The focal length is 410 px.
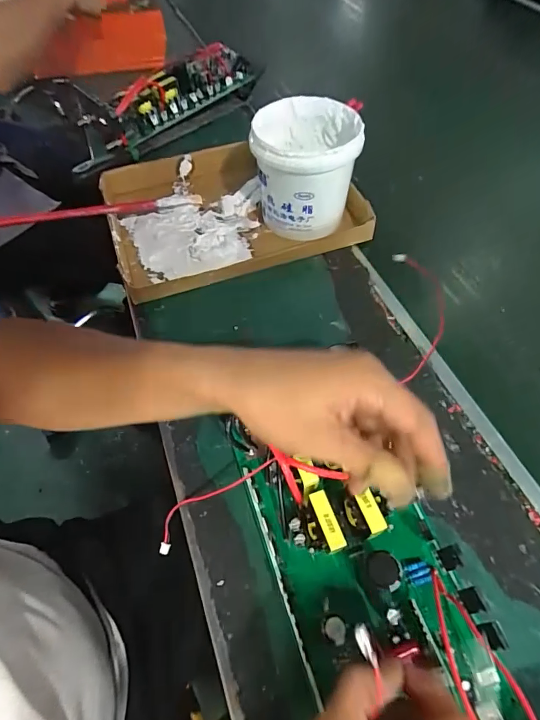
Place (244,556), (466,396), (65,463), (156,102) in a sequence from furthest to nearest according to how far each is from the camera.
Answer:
(65,463)
(156,102)
(466,396)
(244,556)

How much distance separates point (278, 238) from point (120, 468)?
2.874 ft

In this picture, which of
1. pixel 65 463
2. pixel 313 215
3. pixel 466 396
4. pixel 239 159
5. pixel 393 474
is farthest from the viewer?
pixel 65 463

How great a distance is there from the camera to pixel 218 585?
0.312 meters

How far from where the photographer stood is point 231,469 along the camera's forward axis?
363mm

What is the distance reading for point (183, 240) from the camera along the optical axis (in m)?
0.522

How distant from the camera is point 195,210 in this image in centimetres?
55.6

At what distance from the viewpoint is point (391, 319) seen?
461mm

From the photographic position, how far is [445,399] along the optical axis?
391 mm

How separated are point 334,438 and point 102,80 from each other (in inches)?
38.01

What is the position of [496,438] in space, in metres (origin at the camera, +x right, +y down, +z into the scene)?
(0.208, 0.072, 0.373)

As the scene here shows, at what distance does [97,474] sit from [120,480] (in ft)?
0.225

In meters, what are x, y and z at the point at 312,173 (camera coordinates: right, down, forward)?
(0.046, -0.201, 0.435)

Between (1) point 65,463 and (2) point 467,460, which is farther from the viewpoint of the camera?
(1) point 65,463

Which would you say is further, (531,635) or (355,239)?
(355,239)

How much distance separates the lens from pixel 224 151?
58.2 cm

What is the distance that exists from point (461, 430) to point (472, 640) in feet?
0.533

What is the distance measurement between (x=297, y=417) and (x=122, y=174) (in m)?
0.514

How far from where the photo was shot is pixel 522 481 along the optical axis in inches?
13.54

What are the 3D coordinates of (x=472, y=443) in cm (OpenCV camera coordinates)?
(18.2, 7.5, 36.5)

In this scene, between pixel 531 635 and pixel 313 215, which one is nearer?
pixel 531 635

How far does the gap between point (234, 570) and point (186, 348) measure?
8.15 inches

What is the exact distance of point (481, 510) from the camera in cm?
33.4
